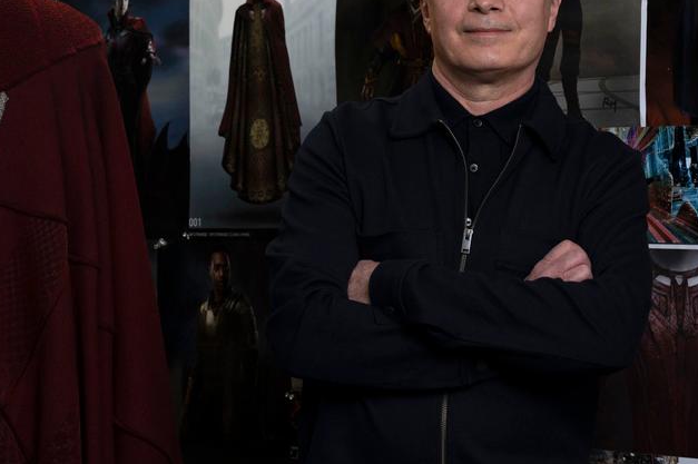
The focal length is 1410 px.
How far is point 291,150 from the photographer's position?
2.87 meters

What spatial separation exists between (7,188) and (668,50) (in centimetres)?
117

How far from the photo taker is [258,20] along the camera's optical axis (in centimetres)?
289

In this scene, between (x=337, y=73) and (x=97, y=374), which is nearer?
(x=97, y=374)

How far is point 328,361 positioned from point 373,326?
0.25 ft

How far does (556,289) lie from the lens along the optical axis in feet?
6.23

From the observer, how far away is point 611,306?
1.92 meters

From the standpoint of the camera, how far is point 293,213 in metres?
2.07

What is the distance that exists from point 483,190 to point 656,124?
0.57m

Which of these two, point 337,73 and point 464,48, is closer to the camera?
point 464,48

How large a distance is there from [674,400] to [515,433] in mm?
675

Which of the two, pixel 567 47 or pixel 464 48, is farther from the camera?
pixel 567 47

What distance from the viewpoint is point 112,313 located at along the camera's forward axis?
7.51 ft

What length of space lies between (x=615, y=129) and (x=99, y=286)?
0.96 meters

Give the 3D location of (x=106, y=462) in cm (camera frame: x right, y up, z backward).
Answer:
(-39, -37, -225)

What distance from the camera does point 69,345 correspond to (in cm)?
222

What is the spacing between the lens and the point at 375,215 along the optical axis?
2064 millimetres

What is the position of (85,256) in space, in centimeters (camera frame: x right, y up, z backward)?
(-43, -4, -225)

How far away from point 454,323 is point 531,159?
0.34 meters

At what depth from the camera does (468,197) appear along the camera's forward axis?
6.75ft

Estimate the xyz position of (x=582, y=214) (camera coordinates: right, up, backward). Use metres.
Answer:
(0.33, 0.03, -2.05)
